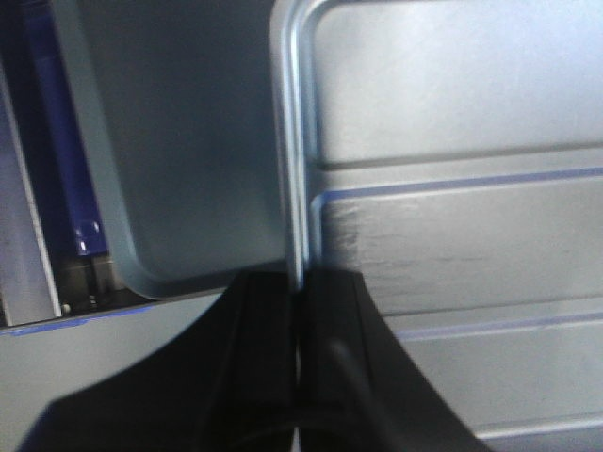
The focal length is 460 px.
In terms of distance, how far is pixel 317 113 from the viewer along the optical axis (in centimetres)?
11.7

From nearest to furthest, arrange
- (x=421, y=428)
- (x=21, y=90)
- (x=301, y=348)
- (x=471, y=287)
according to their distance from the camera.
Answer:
1. (x=421, y=428)
2. (x=301, y=348)
3. (x=471, y=287)
4. (x=21, y=90)

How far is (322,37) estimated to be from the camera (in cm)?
11.1

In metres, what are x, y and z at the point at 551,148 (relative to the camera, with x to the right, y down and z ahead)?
(0.069, -0.015, 0.124)

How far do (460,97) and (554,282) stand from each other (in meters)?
0.062

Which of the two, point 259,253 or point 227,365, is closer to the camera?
point 227,365

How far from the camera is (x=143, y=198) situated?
277mm

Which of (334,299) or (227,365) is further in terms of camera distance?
(334,299)

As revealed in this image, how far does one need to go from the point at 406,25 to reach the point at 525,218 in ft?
0.200

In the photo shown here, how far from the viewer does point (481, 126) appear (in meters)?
0.120

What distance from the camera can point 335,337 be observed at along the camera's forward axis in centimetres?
8.3

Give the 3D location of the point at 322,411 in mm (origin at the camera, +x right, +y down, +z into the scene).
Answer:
(5, 32, 72)

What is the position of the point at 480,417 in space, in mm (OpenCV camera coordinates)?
(60, 68, 150)

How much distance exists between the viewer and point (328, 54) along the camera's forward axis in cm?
11.3

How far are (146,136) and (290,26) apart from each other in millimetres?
184

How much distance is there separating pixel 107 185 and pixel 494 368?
0.220m

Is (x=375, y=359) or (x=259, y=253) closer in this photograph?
(x=375, y=359)

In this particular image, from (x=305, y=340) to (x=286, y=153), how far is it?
0.046 meters

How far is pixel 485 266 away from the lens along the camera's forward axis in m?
0.132

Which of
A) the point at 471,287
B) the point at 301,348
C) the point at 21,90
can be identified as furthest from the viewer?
the point at 21,90

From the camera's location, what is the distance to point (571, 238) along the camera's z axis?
5.19 inches

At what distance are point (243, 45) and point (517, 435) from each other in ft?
0.712

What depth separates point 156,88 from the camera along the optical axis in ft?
0.884
